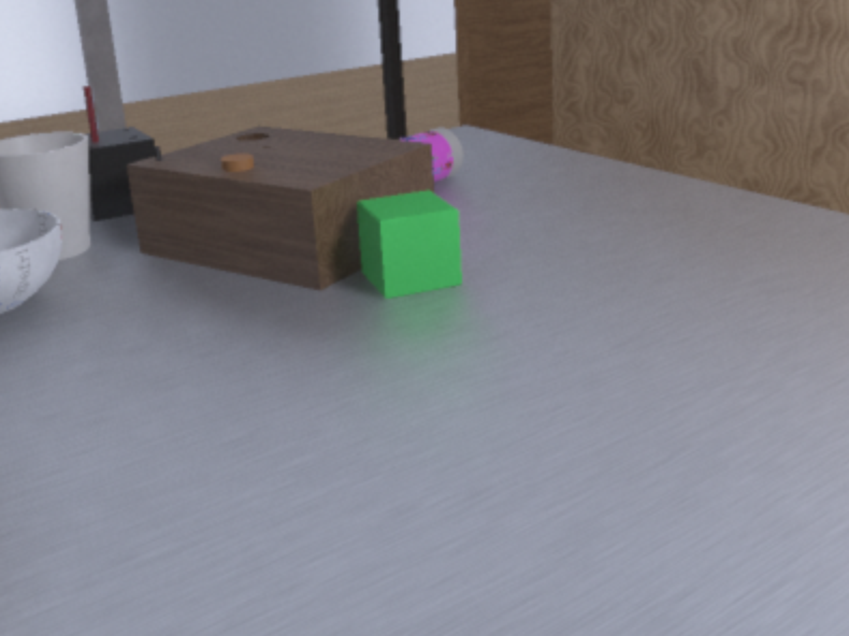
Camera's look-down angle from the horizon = 23 deg
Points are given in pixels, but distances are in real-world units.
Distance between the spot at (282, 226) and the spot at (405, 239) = 9.3 centimetres
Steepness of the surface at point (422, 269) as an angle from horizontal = 90 deg
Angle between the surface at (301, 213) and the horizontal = 90 deg
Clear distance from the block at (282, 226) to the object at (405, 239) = 0.7 centimetres
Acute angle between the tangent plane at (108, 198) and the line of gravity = 0 deg
